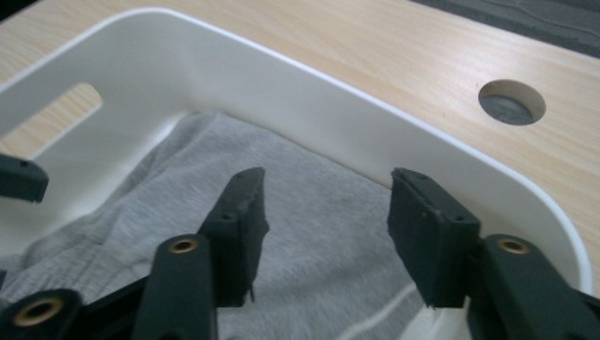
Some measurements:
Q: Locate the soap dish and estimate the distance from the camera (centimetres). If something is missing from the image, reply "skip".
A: skip
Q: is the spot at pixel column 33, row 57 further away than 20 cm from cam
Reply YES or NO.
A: YES
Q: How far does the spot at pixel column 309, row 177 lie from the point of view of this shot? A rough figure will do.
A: 19 cm
